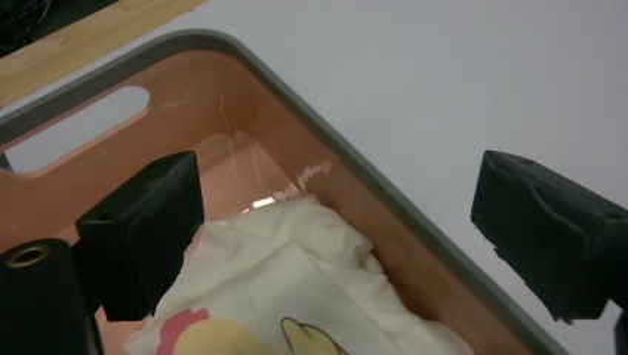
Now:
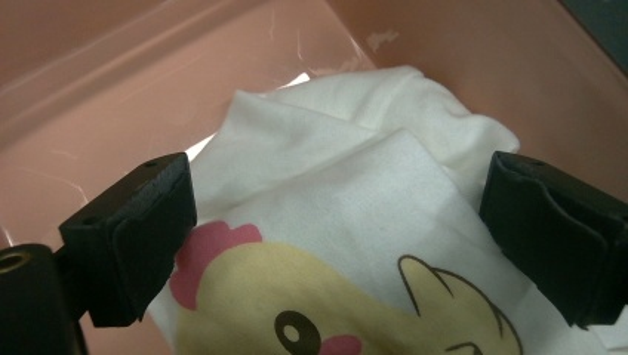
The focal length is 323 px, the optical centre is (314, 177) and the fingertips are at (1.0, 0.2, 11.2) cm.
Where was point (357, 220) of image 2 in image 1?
[260, 299]
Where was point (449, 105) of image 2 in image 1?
[327, 221]
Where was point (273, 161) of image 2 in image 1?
[222, 267]
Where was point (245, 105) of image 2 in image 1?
[210, 232]
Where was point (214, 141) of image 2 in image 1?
[190, 256]
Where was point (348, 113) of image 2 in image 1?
[270, 231]
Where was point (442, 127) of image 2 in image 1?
[321, 236]
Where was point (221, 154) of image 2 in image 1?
[193, 265]
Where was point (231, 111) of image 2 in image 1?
[202, 236]
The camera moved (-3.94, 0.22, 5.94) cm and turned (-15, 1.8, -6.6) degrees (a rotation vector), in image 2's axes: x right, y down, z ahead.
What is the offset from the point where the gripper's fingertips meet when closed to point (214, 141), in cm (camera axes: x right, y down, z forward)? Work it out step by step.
Match in image 1: (190, 256)
Lens distortion: small
Without the rotation = (190, 256) rotated by (15, -1.8, 6.6) degrees = (178, 155)
Shift in x = 178 - 214 = -36 px
Pixels from centre = 178 - 314 = -136 px
Depth = (focal length * move right - pixels from centre * move ahead) / shift = (323 * (-3.94) - (-136) * 5.94) / (-36) = (-1272.62 - (-807.84)) / (-36) = -464.78 / (-36) = 12.9 cm
Right of the camera = (x - centre x) * depth / focal length = (214 - 314) * 12.9 / 323 = -4.0 cm
Down from the camera = (y - centre y) * depth / focal length = (141 - 177) * 12.9 / 323 = -1.4 cm
From the fingertips = (right, down, depth) - fingertips = (-4.0, -1.4, 12.9) - (1.0, 0.2, 11.2) = (-5.0, -1.6, 1.7) cm
Between the fingers? no
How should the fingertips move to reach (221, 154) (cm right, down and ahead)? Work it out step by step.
Match in image 1: (193, 265)
Lens distortion: small
Without the rotation = (193, 265) rotated by (15, -1.8, 6.6) degrees = (181, 164)
Shift in x = 181 - 221 = -40 px
Pixels from centre = 181 - 314 = -133 px
Depth = (focal length * move right - pixels from centre * move ahead) / shift = (323 * (-3.94) - (-133) * 5.94) / (-40) = (-1272.62 - (-790.02)) / (-40) = -482.6 / (-40) = 12.1 cm
Right of the camera = (x - centre x) * depth / focal length = (221 - 314) * 12.1 / 323 = -3.5 cm
Down from the camera = (y - centre y) * depth / focal length = (154 - 177) * 12.1 / 323 = -0.9 cm
From the fingertips = (right, down, depth) - fingertips = (-3.5, -0.9, 12.1) - (1.0, 0.2, 11.2) = (-4.5, -1.1, 0.9) cm
Between the fingers? maybe
